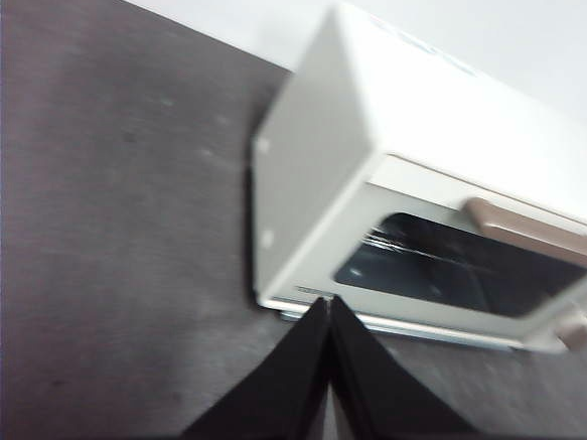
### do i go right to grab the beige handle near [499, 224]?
yes

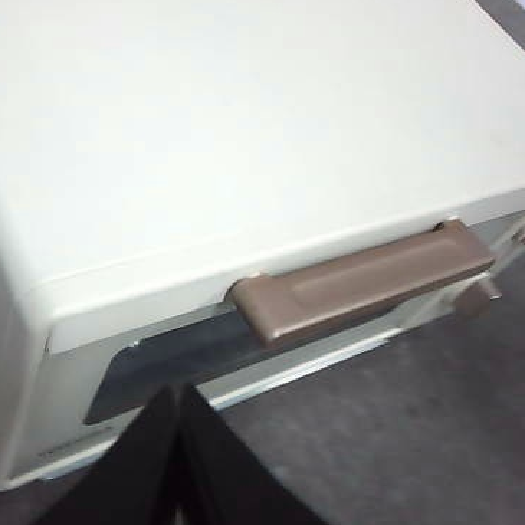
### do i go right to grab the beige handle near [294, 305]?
yes

